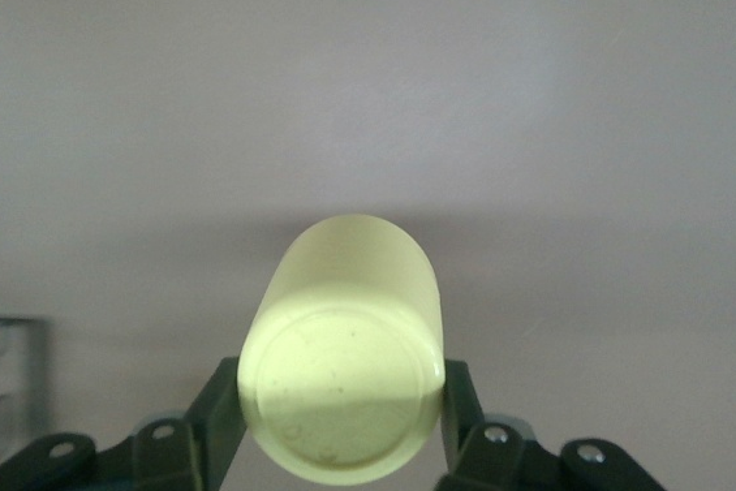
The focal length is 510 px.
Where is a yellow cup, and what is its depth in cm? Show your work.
Pixel: (341, 362)
Edges: (242, 349), (442, 349)
Span in the image = 442 - 242 = 200 px
True span ≈ 5.3 cm
Depth = focal length · true span / span in the image = 510 · 5.3 / 200 = 13.5 cm
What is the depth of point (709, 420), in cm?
34.4
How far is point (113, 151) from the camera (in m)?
0.342
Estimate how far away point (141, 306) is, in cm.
34.9
